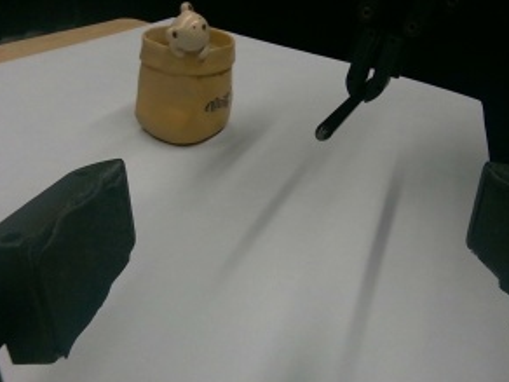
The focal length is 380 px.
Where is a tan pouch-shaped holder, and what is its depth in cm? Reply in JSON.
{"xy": [185, 84], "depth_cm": 28.8}
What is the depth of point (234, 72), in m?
0.47
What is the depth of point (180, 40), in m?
0.26
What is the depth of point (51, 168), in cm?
27.0
